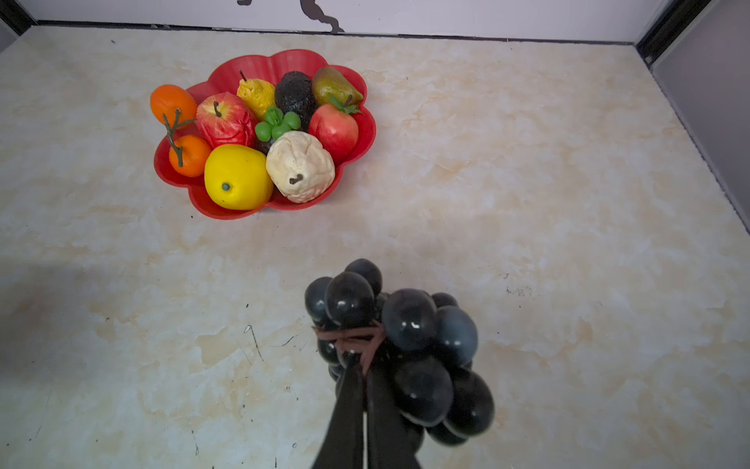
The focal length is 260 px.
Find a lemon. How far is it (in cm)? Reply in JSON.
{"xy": [238, 177], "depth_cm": 24.8}
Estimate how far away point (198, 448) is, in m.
0.22
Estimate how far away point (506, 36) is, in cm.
48.6
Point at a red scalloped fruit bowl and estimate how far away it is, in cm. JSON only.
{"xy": [283, 60], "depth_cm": 36.7}
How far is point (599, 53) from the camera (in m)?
0.44
